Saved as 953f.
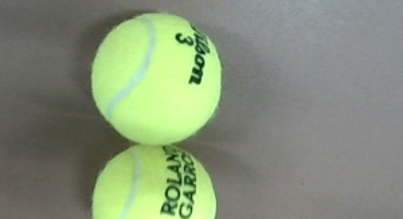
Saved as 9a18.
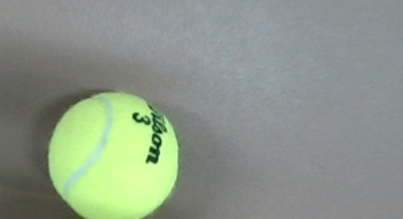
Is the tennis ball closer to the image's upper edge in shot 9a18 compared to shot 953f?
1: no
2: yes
1

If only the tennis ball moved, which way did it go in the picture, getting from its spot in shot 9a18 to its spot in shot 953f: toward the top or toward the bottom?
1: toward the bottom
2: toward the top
2

